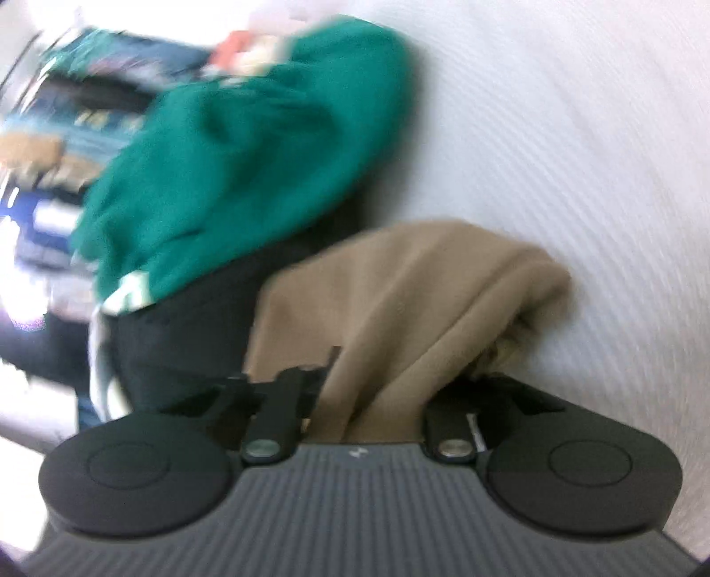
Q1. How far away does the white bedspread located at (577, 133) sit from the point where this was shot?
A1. 4.6 in

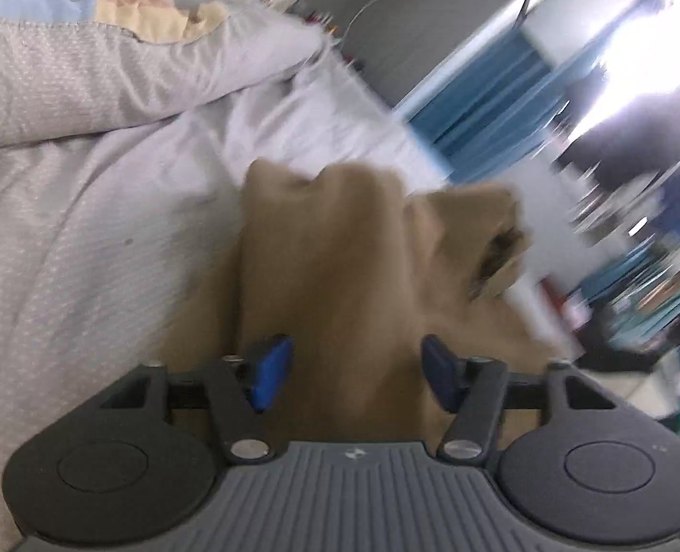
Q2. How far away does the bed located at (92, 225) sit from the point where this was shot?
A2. 7.2 in

